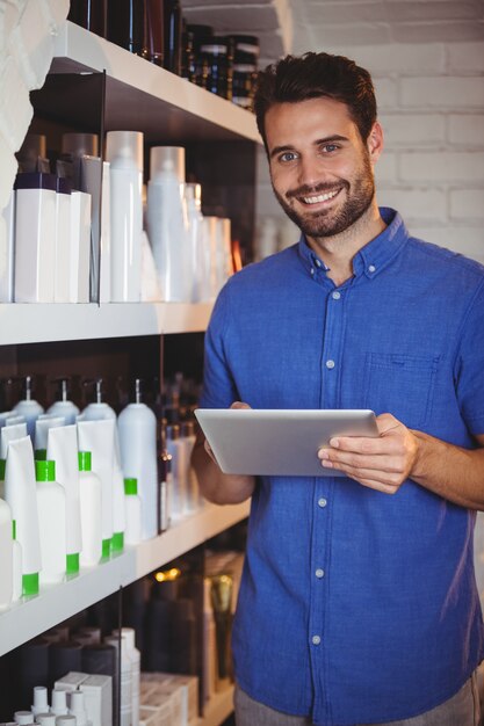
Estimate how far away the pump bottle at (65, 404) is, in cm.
195.1
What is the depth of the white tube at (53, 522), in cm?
172.0
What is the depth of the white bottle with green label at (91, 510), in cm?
184.6
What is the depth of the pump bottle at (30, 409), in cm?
188.1
